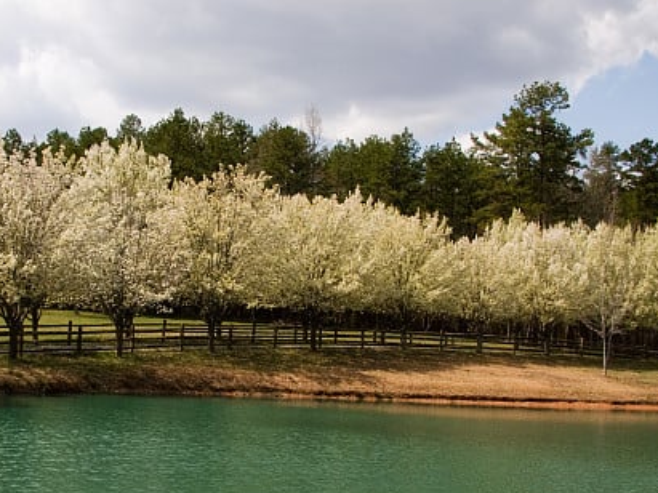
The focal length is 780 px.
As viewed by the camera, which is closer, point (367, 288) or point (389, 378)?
point (389, 378)

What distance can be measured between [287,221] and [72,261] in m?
18.9

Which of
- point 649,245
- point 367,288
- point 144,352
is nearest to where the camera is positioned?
point 144,352

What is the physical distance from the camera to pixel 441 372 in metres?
53.9

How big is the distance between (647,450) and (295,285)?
26372 millimetres

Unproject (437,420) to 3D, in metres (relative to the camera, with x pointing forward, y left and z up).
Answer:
(39.63, -5.43, -8.80)

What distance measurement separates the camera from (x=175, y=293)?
49779 millimetres

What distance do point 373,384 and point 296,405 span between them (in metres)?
8.14

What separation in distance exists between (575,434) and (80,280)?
27.5 m

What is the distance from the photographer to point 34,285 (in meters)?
41.4

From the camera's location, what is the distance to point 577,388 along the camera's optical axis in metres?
53.8

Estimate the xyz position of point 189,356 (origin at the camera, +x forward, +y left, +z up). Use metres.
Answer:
(48.15, 8.80, -6.92)

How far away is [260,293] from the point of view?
53.4 m

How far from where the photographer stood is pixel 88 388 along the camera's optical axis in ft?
131

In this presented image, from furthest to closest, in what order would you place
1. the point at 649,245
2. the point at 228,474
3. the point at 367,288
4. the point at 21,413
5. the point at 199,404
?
the point at 649,245
the point at 367,288
the point at 199,404
the point at 21,413
the point at 228,474

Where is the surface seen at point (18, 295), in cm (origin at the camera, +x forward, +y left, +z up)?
(3988, 1651, -257)

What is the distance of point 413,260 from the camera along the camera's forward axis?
64.0 meters

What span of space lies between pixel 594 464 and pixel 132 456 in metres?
17.4

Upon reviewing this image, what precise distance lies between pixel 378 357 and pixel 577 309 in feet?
68.7

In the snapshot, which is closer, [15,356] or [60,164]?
[15,356]

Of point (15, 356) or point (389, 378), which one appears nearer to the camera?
point (15, 356)

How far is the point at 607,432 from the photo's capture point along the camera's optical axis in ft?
130

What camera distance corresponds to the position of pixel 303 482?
23.0 metres
